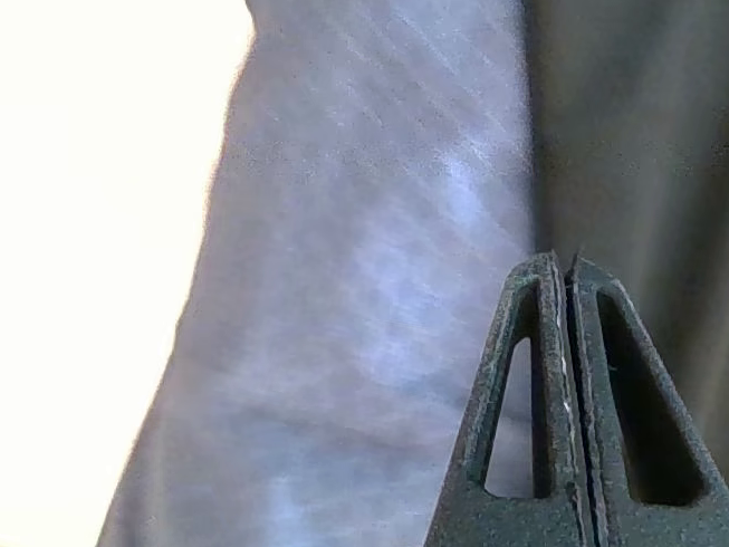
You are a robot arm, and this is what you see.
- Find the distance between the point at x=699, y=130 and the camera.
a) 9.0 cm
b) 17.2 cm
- b)
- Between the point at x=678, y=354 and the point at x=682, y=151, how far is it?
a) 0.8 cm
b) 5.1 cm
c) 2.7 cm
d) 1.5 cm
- b)
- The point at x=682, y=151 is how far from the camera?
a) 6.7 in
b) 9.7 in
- a)
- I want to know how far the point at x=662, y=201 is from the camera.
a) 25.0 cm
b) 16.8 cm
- b)
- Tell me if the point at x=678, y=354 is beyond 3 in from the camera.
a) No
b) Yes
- b)
